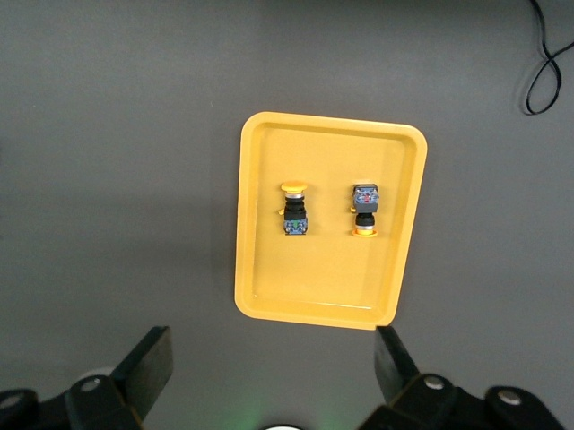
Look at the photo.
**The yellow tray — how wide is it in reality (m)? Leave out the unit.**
0.266

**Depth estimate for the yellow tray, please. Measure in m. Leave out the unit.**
0.587

